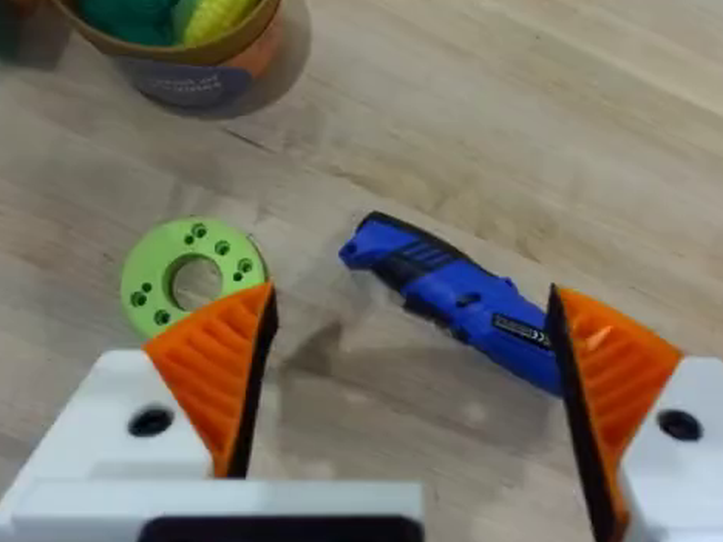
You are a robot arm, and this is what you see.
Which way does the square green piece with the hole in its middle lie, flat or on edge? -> The green piece with the hole is round, not square, and it lies flat.
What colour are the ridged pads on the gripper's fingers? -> Orange
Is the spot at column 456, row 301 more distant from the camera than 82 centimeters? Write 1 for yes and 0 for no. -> 0
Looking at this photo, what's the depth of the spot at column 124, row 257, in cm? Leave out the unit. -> 39.4
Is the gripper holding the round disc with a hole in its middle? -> No, the disc is lying on the wooden surface.
